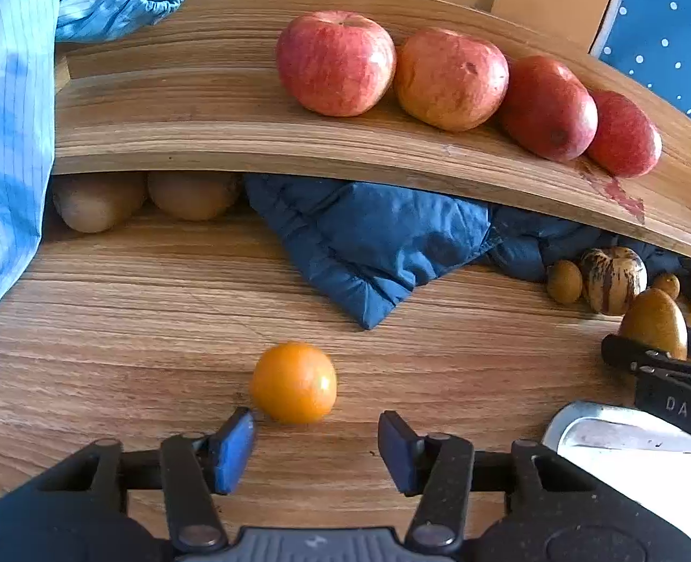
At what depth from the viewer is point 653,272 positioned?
0.267 meters

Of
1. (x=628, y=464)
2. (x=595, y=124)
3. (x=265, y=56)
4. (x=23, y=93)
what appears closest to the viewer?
(x=23, y=93)

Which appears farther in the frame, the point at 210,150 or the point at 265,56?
the point at 265,56

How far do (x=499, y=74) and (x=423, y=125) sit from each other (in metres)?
0.054

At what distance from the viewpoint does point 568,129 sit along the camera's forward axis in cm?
19.4

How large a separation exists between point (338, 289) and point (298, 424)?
74mm

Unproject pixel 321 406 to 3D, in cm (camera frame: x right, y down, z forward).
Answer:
(-0.9, 4.9, 14.9)

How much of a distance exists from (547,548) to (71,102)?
0.299 meters

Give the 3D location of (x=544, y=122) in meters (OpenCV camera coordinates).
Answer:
(0.116, -0.094, 0.198)

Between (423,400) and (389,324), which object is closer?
(423,400)

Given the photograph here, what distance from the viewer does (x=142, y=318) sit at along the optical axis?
7.14 inches

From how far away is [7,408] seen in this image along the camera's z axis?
5.25 inches

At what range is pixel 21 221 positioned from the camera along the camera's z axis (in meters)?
0.168

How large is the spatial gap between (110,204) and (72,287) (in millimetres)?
52

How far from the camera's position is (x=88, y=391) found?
15.1 centimetres

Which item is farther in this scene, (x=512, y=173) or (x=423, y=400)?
(x=512, y=173)

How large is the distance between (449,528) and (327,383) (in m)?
0.098

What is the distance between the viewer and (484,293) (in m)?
0.232

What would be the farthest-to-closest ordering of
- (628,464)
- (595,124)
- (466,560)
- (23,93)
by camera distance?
(595,124) → (628,464) → (23,93) → (466,560)

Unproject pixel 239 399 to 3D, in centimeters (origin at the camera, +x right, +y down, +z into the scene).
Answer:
(-4.6, 5.2, 16.5)

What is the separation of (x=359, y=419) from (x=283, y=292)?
0.077 m

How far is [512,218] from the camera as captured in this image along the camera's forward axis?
21.4 centimetres

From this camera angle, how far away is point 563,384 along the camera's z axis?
20.0 centimetres
